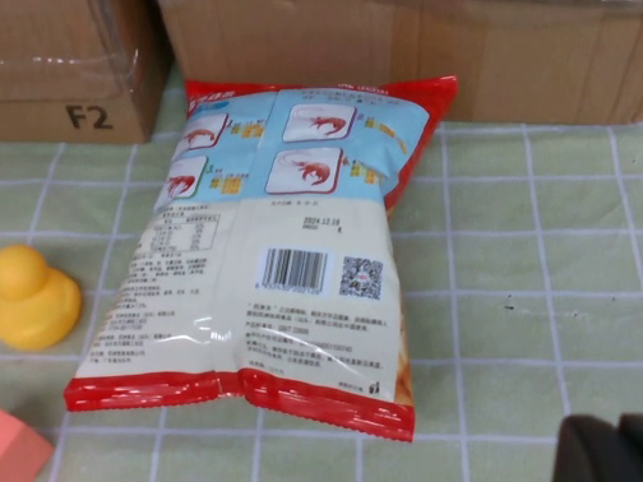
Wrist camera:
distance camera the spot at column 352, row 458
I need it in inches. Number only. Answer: 14.1
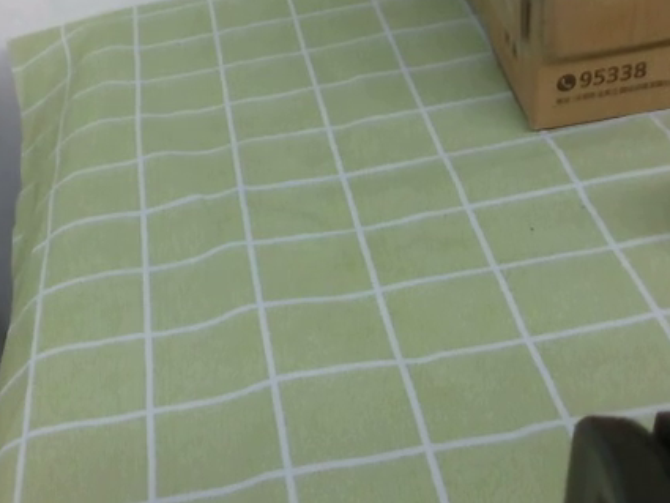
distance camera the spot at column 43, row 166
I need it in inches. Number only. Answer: 20.1
